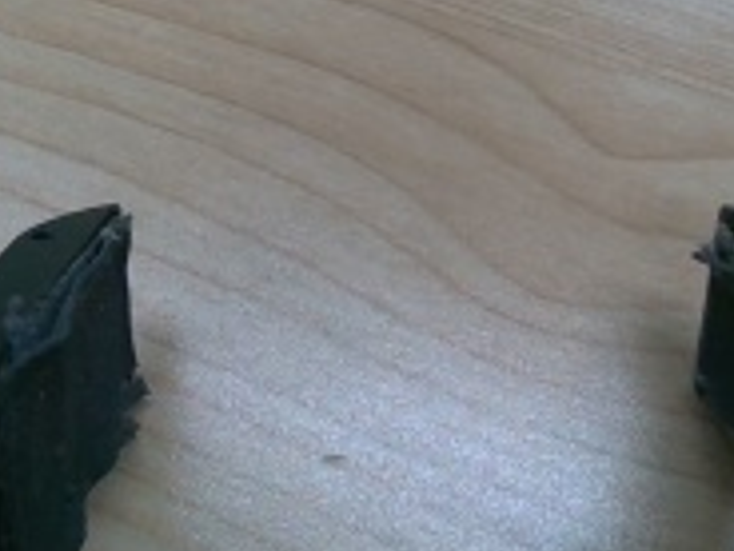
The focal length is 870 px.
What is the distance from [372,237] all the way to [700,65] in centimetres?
5.9

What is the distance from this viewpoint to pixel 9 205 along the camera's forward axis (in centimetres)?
12.0

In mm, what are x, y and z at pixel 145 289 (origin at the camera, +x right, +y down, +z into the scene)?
(-30, 2, 116)

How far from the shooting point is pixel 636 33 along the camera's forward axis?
0.136 meters

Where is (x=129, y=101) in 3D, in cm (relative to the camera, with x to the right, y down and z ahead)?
(-3.6, -2.6, 12.8)

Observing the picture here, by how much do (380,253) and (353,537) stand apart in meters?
0.037

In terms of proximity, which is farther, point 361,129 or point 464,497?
point 361,129

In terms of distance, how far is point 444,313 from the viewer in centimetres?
11.6

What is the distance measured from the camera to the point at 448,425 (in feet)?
0.359

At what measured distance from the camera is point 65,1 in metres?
0.136

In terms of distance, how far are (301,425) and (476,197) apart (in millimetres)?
40

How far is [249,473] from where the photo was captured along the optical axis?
0.106 metres

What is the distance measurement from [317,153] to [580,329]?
0.044 metres

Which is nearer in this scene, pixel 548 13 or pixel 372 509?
pixel 372 509

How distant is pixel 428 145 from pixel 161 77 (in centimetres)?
4.2

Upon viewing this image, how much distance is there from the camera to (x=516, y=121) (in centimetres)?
12.9

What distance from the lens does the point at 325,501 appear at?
0.105 metres

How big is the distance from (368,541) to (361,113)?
0.198 feet

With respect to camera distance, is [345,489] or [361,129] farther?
[361,129]

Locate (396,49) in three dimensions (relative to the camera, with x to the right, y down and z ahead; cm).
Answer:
(0.5, -3.5, 13.4)

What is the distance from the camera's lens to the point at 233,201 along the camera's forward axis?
12.2 cm
